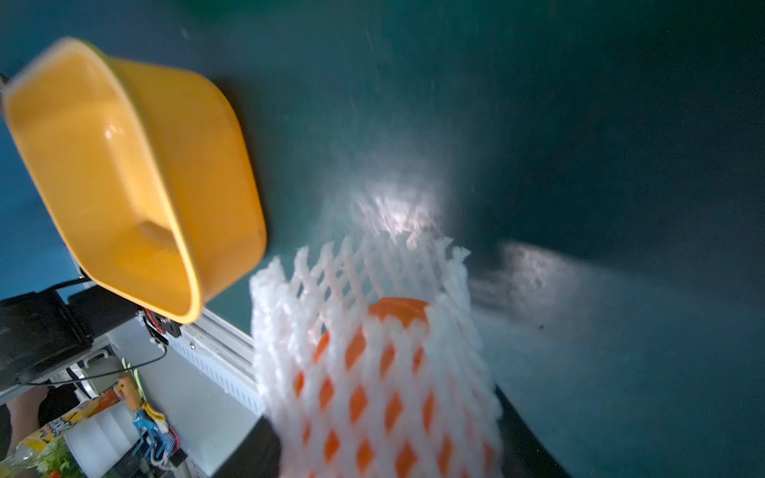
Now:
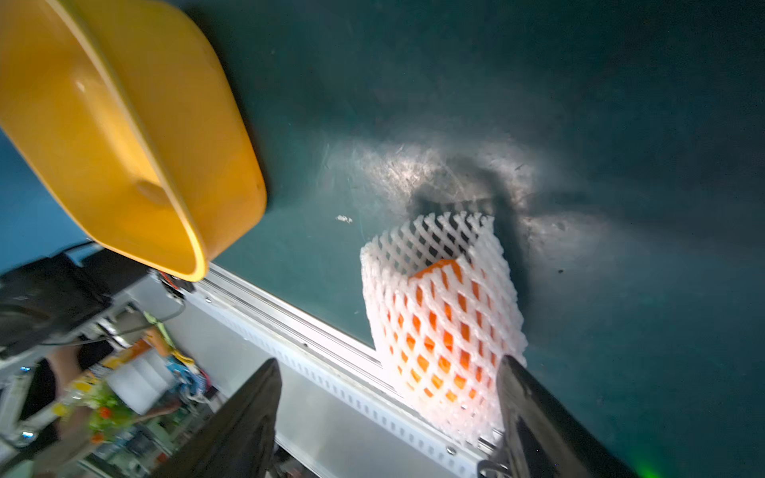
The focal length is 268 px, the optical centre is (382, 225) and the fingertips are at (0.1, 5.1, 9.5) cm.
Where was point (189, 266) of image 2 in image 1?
[183, 307]
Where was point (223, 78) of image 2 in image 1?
[240, 137]
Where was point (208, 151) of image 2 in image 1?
[217, 200]
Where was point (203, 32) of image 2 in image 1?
[226, 98]
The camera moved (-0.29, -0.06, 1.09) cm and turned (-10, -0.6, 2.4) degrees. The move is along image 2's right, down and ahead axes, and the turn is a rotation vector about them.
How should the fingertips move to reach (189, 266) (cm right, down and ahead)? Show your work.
In image 1: (183, 307)
Lens distortion: small
Without the rotation = (183, 307) rotated by (10, 0.6, -2.4) degrees = (197, 265)
Disparity in x = 197 - 189 = 8 px, too small to triangulate
Estimated depth ≈ 19.1 cm
Right of the camera = (x - centre x) * depth / focal length = (189 - 382) * 19.1 / 268 = -13.8 cm
Down from the camera = (y - centre y) * depth / focal length = (266 - 225) * 19.1 / 268 = 2.9 cm
From the fingertips = (right, down, depth) - fingertips = (-13.8, 2.9, 19.1) - (0.1, 5.1, 9.5) = (-13.9, -2.2, 9.6) cm
Between the fingers? no
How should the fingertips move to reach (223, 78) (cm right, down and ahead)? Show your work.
In image 1: (240, 137)
Lens distortion: small, but non-square pixels can throw off triangulation
Estimated depth ≈ 16.6 cm
Right of the camera ≈ -9.9 cm
Down from the camera ≈ -8.4 cm
From the fingertips = (right, down, depth) - fingertips = (-9.9, -8.4, 16.6) - (0.1, 5.1, 9.5) = (-10.0, -13.5, 7.1) cm
Between the fingers? no
